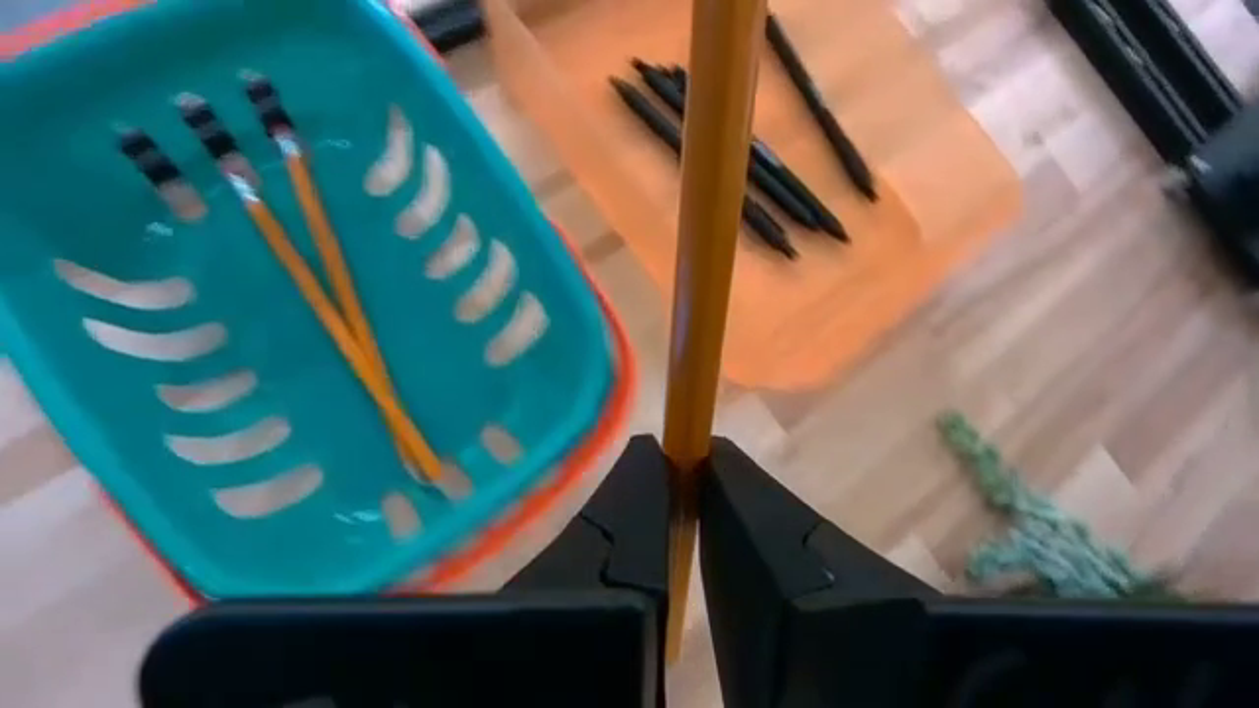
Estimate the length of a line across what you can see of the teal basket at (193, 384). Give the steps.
Real span: about 16.1 cm
Edges: (59, 428), (482, 130)
Span in pixels = sqrt((482 - 59)^2 + (428 - 130)^2) = 517 px
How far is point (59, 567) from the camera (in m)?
0.262
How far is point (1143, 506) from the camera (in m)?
0.396
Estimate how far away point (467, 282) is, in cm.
32.1
